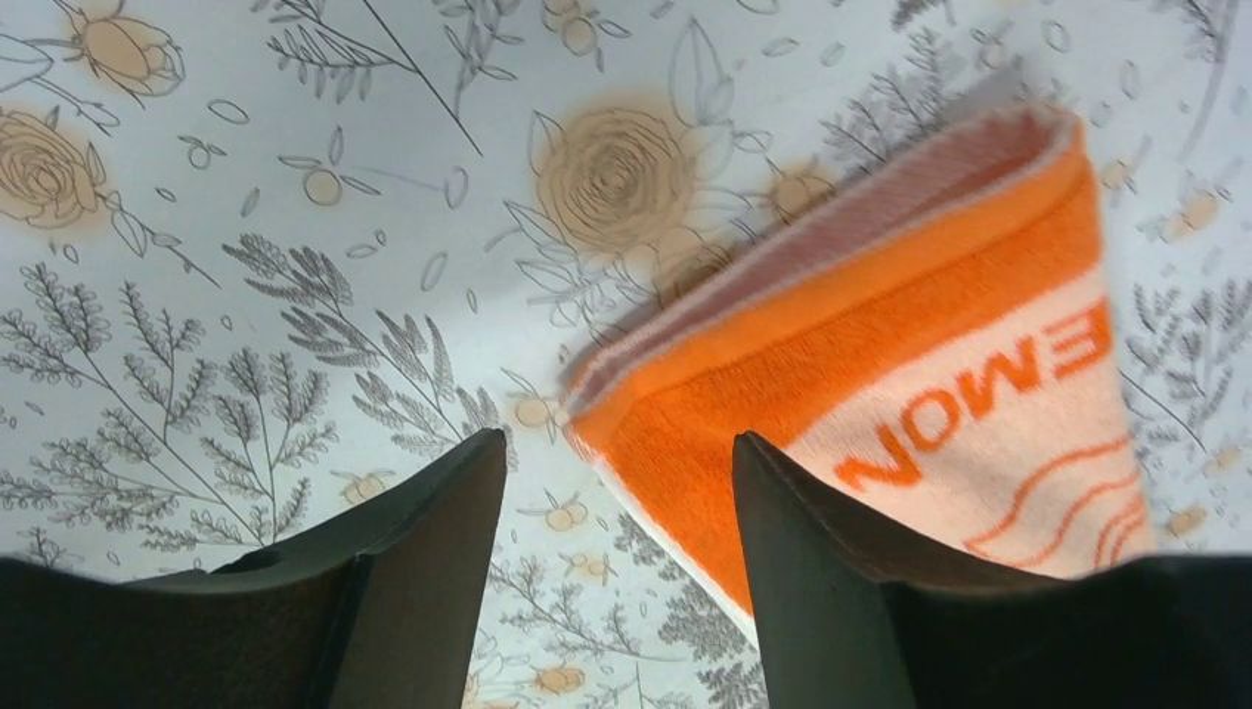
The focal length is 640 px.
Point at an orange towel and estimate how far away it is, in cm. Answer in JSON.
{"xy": [898, 340], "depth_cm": 19.5}
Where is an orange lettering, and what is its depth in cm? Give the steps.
Location: (1019, 370)
Edges: (964, 399), (1035, 359)
Apparent span = √((1035 − 964)² + (399 − 359)²) = 81 px
Real span ≈ 2.7 cm
Depth = focal length × real span / apparent span = 640 × 2.7 / 81 = 21.3 cm
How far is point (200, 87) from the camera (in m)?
0.148
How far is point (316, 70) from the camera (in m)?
0.151
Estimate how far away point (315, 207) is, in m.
0.166
